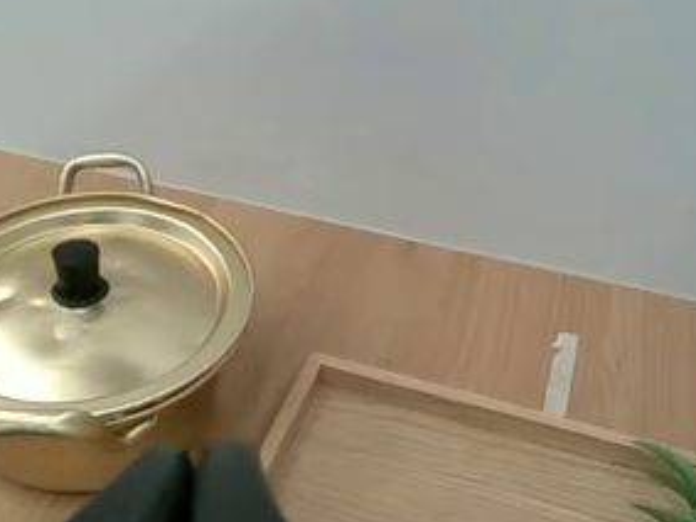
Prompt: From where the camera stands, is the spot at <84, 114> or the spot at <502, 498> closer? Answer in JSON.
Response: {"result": "spot at <502, 498>"}

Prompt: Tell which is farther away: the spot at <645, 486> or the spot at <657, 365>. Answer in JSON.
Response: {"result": "spot at <657, 365>"}

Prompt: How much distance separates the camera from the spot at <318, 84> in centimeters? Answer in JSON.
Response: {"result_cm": 59.3}

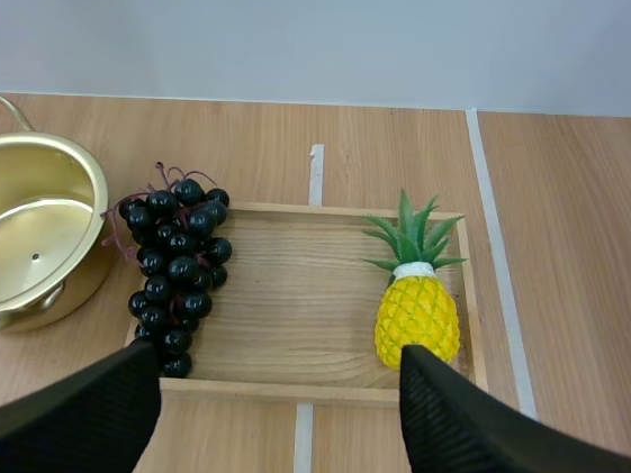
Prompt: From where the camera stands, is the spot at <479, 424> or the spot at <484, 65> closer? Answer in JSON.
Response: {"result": "spot at <479, 424>"}

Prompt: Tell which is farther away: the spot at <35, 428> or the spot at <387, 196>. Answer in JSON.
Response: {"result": "spot at <387, 196>"}

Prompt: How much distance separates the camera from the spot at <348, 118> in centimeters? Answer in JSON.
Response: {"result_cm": 46.7}

